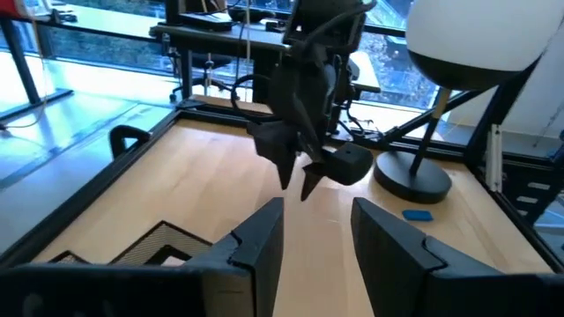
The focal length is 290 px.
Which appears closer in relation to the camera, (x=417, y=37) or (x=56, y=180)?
(x=417, y=37)

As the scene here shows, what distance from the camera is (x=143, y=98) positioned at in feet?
9.202

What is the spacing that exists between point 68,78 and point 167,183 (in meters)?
3.360

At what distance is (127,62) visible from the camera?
3.295 m

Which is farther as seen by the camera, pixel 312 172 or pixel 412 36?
pixel 412 36

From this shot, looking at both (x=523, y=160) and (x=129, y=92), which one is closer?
(x=523, y=160)

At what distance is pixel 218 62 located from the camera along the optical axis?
2.591 m

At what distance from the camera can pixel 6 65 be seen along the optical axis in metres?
2.850

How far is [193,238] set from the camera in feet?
1.112

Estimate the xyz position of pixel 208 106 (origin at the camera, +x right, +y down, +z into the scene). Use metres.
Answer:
(-0.198, -0.144, 0.740)

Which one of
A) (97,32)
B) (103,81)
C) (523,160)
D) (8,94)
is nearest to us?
(523,160)

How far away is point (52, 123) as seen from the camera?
2202mm

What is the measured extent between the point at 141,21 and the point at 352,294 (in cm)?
224.4

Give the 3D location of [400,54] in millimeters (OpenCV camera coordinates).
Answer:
(1244, -1154, 3045)

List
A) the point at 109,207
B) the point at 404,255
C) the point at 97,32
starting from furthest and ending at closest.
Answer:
1. the point at 97,32
2. the point at 109,207
3. the point at 404,255

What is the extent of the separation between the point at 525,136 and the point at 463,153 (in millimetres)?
3075

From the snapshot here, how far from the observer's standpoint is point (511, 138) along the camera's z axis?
2.901 meters

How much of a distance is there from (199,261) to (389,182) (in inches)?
20.81

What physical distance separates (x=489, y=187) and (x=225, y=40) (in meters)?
0.823

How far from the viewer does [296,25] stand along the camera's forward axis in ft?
1.099

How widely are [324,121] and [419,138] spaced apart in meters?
0.431

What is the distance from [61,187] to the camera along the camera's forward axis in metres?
1.616

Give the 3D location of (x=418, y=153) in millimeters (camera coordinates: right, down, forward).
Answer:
(264, -16, 563)
